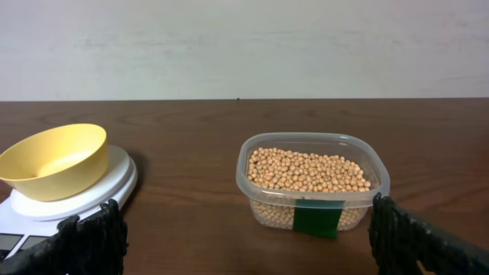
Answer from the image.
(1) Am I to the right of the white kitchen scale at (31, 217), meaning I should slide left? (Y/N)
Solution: Y
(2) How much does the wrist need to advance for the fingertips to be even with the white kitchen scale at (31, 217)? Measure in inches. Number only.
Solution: 5.8
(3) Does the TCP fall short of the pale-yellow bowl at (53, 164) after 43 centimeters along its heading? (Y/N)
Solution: N
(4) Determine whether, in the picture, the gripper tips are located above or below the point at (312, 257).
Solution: above
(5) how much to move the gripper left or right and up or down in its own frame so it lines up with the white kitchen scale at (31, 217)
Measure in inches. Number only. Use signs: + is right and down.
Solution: [-9.7, 5.3]
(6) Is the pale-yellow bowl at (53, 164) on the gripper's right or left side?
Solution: left
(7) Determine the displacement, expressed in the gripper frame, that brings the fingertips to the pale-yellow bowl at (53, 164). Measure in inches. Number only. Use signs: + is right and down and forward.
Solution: [-10.3, 4.2, 8.6]
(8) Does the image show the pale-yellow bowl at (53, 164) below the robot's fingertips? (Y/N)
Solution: N
